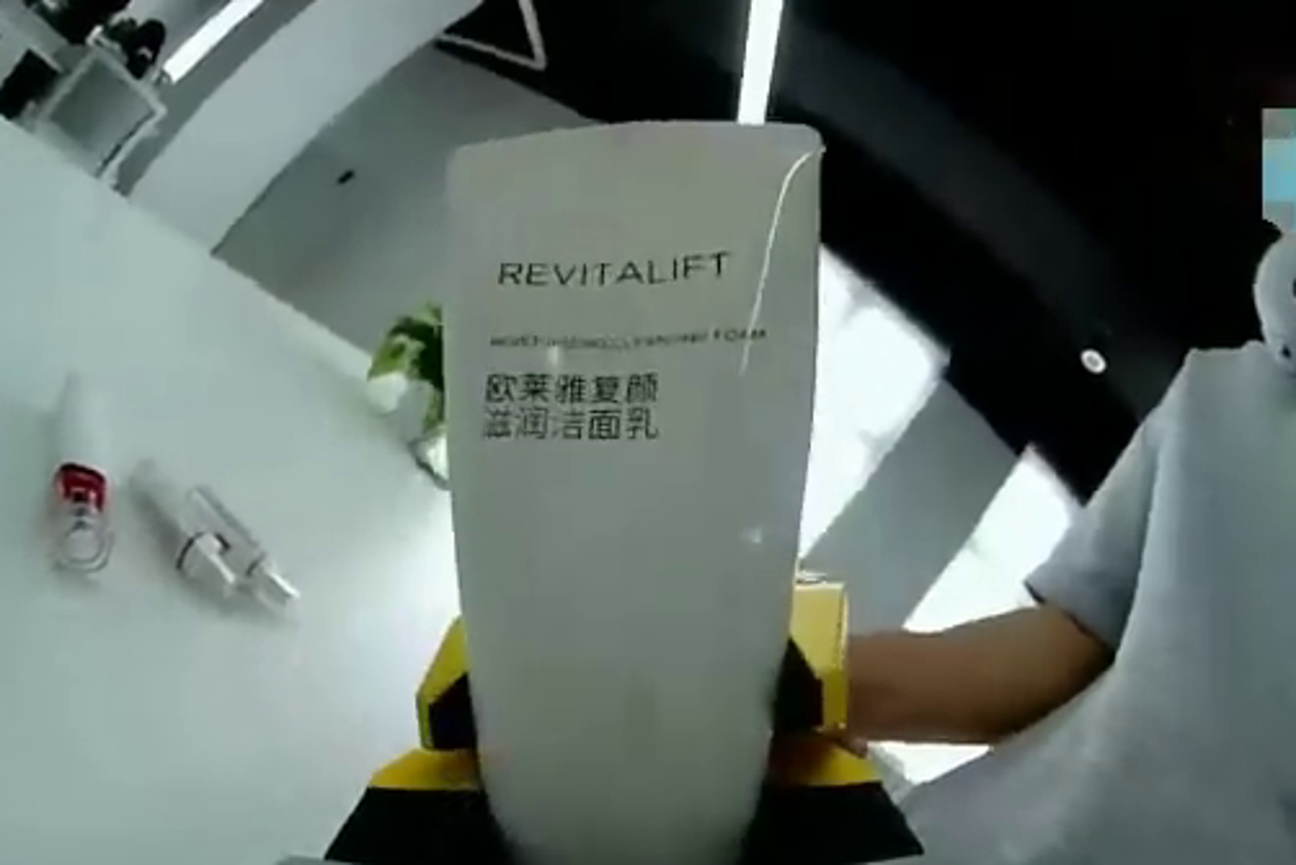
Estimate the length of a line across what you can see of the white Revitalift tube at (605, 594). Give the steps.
Real size ≈ 4.6 cm
Edges: (460, 592), (788, 598)
Size in pixels = √((788 − 460)² + (598 − 592)²) = 328 px
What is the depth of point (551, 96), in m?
2.84
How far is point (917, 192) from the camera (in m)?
2.15
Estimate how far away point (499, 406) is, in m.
0.07
